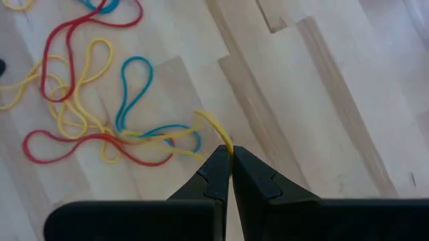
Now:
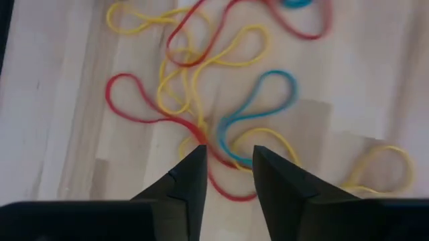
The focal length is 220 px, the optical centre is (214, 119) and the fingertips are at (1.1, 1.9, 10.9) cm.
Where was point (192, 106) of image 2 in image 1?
[89, 122]
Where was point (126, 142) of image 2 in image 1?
[64, 178]
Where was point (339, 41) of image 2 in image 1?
[155, 11]
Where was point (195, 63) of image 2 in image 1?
[70, 91]
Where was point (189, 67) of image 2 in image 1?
[69, 97]
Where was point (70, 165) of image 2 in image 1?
[37, 222]
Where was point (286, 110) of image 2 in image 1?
[153, 80]
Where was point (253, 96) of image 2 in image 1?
[126, 86]
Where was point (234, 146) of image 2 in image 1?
[137, 129]
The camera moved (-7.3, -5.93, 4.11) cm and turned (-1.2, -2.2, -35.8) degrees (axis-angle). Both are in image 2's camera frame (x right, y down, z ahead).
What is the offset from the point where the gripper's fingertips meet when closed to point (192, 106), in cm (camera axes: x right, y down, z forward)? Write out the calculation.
Match in image 1: (89, 122)
Lens distortion: small
Without the rotation = (89, 122) rotated by (1.2, 2.2, 35.8) degrees = (122, 48)
Parallax in x = 122 - 192 = -70 px
Pixels from centre = 122 - 214 = -92 px
Depth = (focal length × move right - pixels from centre × move ahead) / parallax = (220 × (-7.3) - (-92) × 4.11) / (-70) = (-1606 - (-378.12)) / (-70) = -1227.88 / (-70) = 17.5 cm
Right of the camera = (x - centre x) × depth / focal length = (192 - 214) × 17.5 / 220 = -1.8 cm
Down from the camera = (y - centre y) × depth / focal length = (106 - 119) × 17.5 / 220 = -1.0 cm
From the fingertips = (right, down, depth) - fingertips = (-1.8, -1.0, 17.5) - (1.1, 1.9, 10.9) = (-2.9, -2.9, 6.6) cm
Is that point where the fingertips would close? no
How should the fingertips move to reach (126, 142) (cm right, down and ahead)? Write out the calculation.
Match in image 1: (64, 178)
Lens distortion: small
Without the rotation = (64, 178) rotated by (1.2, 2.2, 35.8) degrees = (71, 78)
Parallax in y = 78 - 142 = -64 px
Pixels from centre = 78 - 119 = -41 px
Depth = (focal length × move down - pixels from centre × move ahead) / parallax = (220 × (-5.93) - (-41) × 4.11) / (-64) = (-1304.6 - (-168.51)) / (-64) = -1136.09 / (-64) = 17.8 cm
Right of the camera = (x - centre x) × depth / focal length = (126 - 214) × 17.8 / 220 = -7.1 cm
Down from the camera = (y - centre y) × depth / focal length = (142 - 119) × 17.8 / 220 = 1.9 cm
From the fingertips = (right, down, depth) - fingertips = (-7.1, 1.9, 17.8) - (1.1, 1.9, 10.9) = (-8.2, 0.0, 6.9) cm
Is that point where the fingertips would close? no
